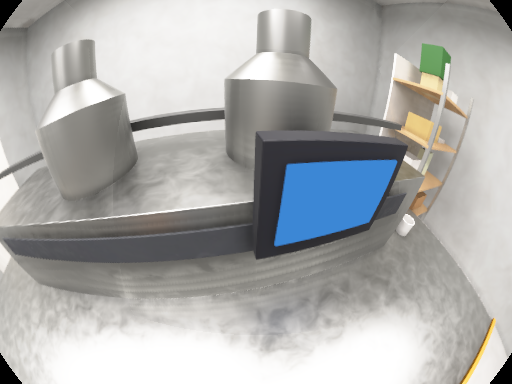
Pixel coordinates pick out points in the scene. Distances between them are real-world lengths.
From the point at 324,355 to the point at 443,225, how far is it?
2.722 metres

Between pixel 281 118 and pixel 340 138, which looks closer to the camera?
pixel 340 138

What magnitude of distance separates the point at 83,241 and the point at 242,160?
0.382 metres

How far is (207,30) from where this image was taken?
5.034 ft

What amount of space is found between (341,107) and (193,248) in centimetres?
310.6

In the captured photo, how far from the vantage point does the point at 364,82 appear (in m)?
2.337

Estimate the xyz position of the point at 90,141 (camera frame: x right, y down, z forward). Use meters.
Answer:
(-0.324, -0.099, 0.242)

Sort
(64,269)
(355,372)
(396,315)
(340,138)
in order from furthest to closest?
(396,315)
(64,269)
(355,372)
(340,138)

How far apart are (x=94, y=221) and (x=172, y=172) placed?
19.3 centimetres

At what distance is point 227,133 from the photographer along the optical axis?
1.274 ft

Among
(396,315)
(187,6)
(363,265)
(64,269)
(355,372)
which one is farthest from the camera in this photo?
(187,6)

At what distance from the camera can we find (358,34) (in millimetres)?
1792

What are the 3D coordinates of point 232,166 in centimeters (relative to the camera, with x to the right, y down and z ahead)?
(-5.0, -5.4, 38.4)

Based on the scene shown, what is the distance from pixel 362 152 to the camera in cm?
22.5

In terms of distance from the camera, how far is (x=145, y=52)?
58.16 inches

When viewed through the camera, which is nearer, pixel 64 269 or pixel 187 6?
pixel 64 269

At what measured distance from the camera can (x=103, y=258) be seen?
0.274 m

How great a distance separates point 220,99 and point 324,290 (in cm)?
233.6

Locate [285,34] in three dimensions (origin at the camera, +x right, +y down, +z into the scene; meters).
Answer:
(0.057, -0.304, 0.256)

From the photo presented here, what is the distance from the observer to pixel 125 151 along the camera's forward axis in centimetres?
34.0

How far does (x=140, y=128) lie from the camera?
0.430m

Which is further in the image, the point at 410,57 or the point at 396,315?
the point at 410,57

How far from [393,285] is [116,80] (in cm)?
310.7
